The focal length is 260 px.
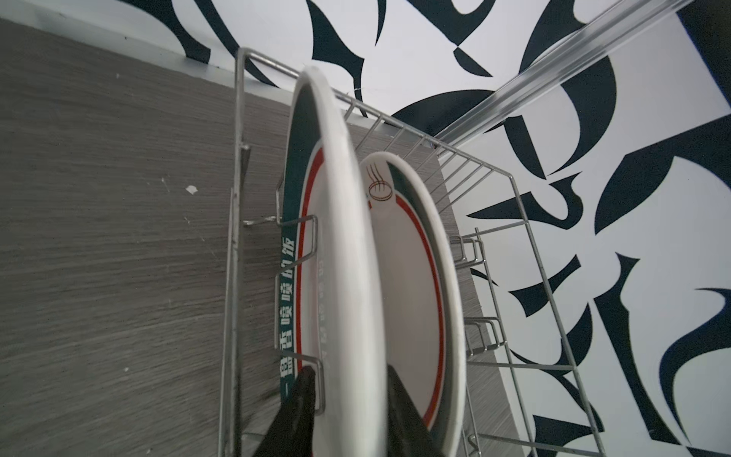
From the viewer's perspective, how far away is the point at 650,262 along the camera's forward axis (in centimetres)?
31.5

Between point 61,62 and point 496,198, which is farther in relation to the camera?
point 496,198

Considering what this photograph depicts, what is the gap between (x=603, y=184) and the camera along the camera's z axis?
0.35 meters

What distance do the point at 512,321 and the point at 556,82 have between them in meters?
0.36

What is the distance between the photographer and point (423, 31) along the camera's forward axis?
29.7 centimetres

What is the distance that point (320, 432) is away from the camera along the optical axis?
0.191ft

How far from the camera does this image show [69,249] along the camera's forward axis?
15.6 centimetres

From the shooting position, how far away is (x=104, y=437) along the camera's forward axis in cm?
14.3

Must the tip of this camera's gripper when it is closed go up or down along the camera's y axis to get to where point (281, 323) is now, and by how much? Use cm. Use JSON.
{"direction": "down", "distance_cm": 2.1}

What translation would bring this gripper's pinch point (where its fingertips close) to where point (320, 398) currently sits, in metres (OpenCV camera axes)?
(-0.007, -0.009, -0.027)

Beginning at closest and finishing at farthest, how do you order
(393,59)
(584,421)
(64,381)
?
1. (64,381)
2. (393,59)
3. (584,421)

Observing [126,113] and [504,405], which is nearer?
[126,113]

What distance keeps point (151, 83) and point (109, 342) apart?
189 mm

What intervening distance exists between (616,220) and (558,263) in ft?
0.28

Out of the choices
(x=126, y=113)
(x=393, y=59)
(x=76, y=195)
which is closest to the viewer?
(x=76, y=195)

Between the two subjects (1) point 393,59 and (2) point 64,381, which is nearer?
(2) point 64,381

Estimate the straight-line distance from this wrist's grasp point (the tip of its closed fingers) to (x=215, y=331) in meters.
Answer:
0.14

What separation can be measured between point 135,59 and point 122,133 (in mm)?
68

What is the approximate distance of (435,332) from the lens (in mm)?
91

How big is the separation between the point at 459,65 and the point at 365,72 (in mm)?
138

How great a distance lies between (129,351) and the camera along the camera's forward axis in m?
0.16

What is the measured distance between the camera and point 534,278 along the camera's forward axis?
41.2cm

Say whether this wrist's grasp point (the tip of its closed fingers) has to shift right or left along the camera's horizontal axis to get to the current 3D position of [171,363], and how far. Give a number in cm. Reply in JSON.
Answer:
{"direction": "left", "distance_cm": 11.7}

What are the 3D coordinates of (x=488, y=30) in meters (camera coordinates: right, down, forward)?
(0.173, -0.233, 0.316)

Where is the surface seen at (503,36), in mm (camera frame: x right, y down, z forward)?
(199, -235, 329)

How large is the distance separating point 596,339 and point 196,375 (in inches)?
19.15

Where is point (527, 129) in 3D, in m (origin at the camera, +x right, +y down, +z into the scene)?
(0.291, -0.155, 0.415)
